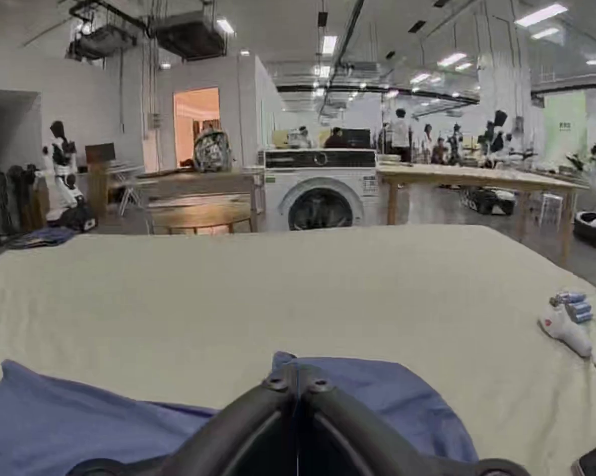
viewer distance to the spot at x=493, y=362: 34cm
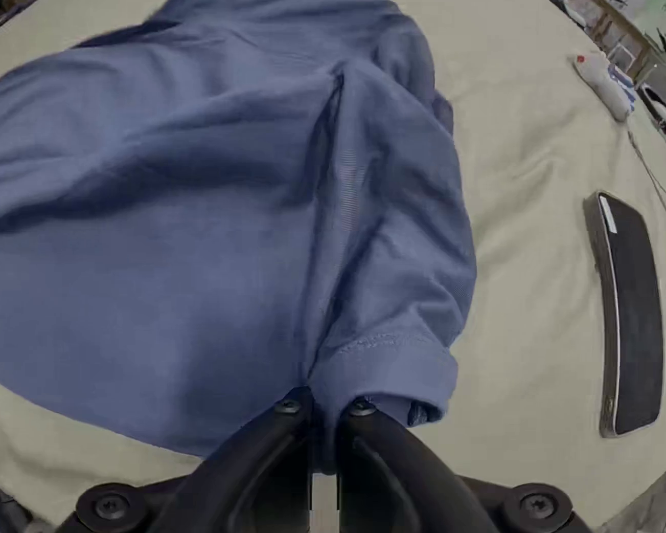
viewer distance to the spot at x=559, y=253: 15cm
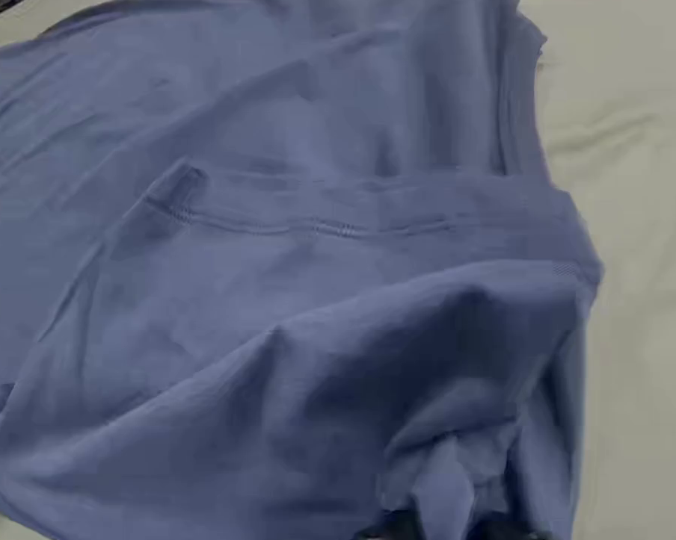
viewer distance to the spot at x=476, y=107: 16cm
